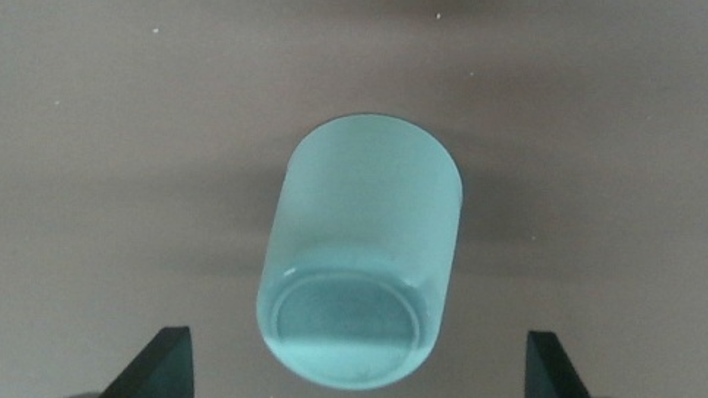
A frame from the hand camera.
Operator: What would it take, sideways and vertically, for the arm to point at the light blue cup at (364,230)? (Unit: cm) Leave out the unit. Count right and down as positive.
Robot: [-0.1, -3.1]
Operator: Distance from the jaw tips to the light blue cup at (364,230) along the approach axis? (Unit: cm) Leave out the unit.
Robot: 1.2
